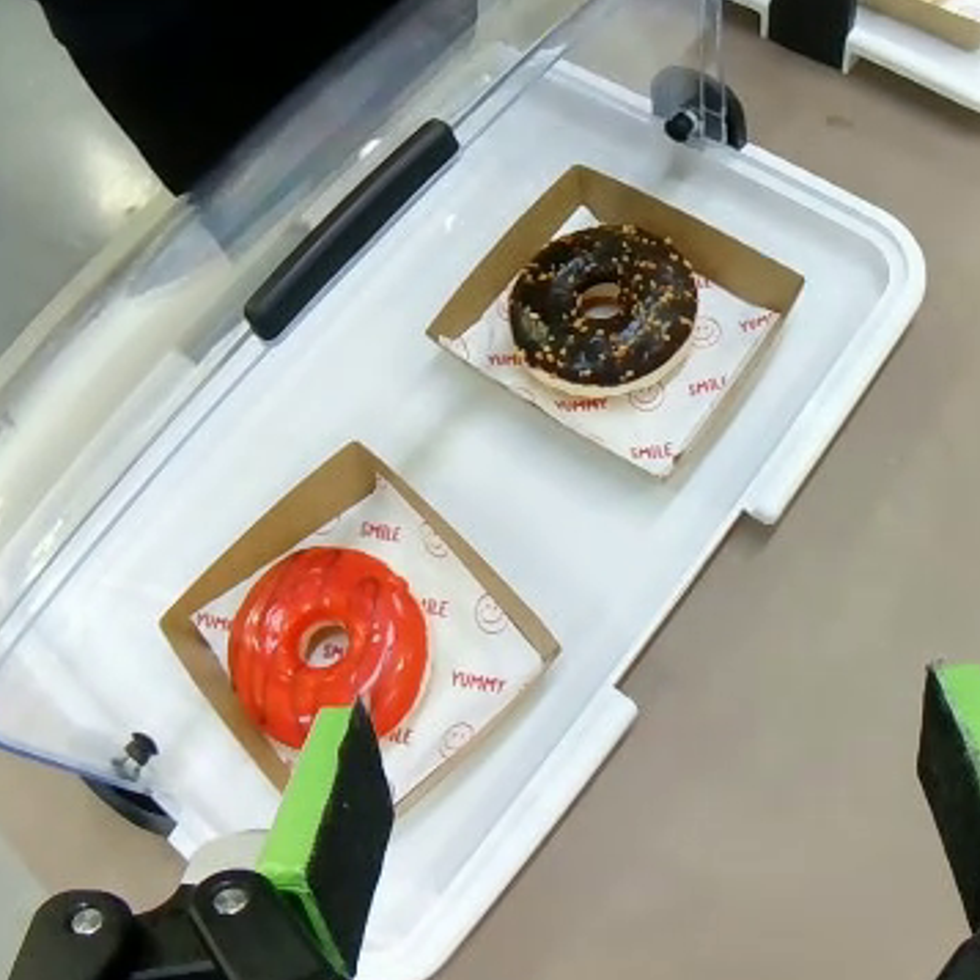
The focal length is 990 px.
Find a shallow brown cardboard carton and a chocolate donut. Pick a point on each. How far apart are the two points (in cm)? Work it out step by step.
Shallow brown cardboard carton: pixel (344, 479), depth ≈ 45.5 cm
Chocolate donut: pixel (583, 350), depth ≈ 47.3 cm
Offset across the image ≈ 12.8 cm
Depth offset = 47.3 - 45.5 = 1.8 cm
Distance = √(offset across the image² + depth offset²) = √(12.8² + 1.8²) = 12.9 cm
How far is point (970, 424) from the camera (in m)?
0.479
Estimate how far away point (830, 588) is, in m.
0.447
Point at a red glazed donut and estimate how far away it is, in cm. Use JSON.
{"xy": [319, 588], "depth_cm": 42.1}
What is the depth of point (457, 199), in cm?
55.3
